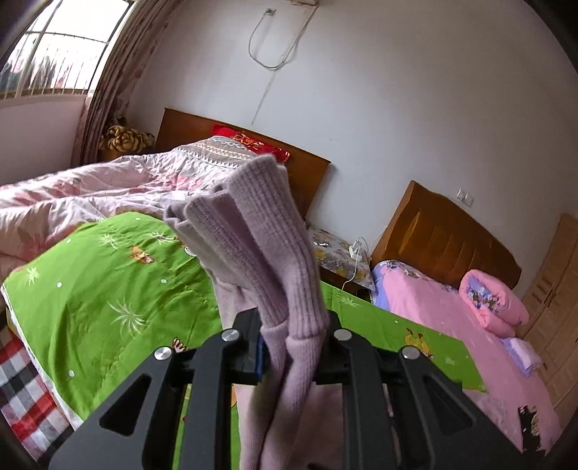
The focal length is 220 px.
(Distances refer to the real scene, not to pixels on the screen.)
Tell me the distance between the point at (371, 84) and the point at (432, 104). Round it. 52 centimeters
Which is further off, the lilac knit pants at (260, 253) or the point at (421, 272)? The point at (421, 272)
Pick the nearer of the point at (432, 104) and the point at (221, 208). The point at (221, 208)
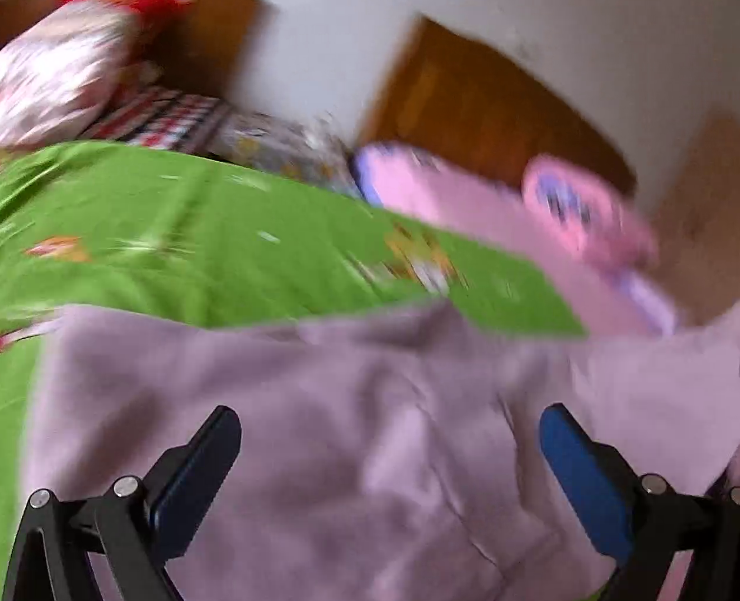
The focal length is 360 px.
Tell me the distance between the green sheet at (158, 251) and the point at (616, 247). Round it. 166 centimeters
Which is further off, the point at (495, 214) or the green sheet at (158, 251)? The point at (495, 214)
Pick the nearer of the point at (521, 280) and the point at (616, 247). The point at (521, 280)
